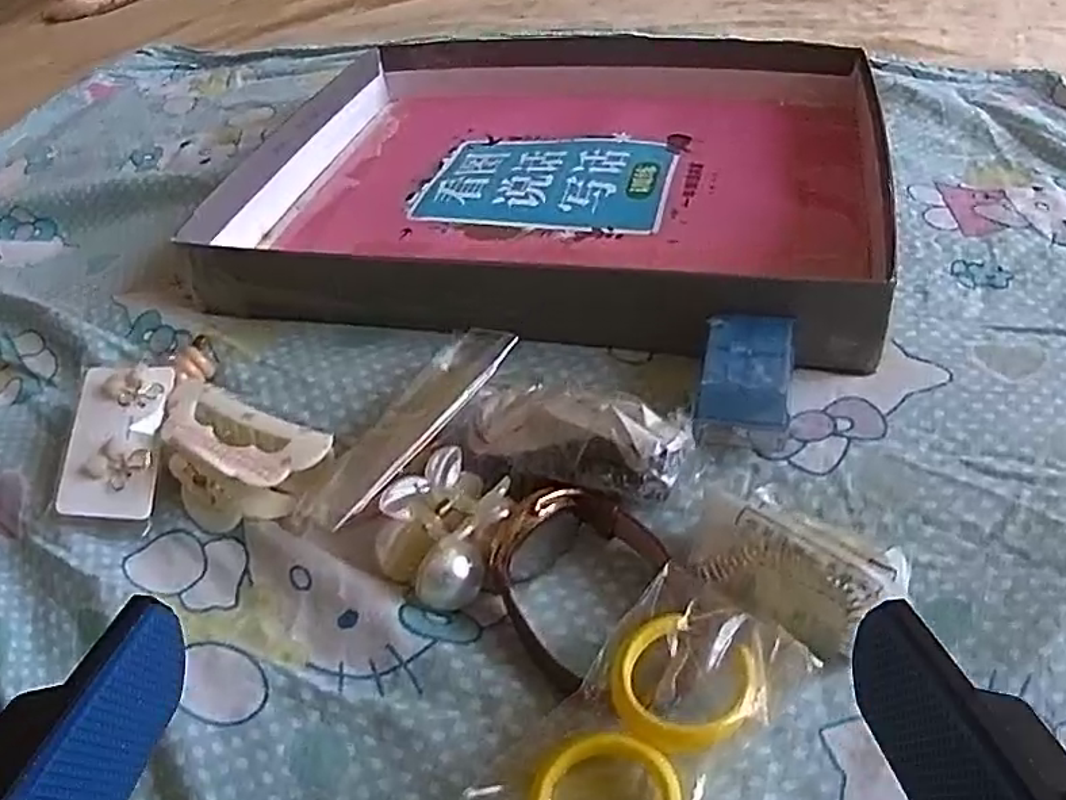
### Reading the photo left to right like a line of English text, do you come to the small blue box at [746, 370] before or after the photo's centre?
After.

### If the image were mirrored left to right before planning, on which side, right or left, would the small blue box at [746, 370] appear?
Left.

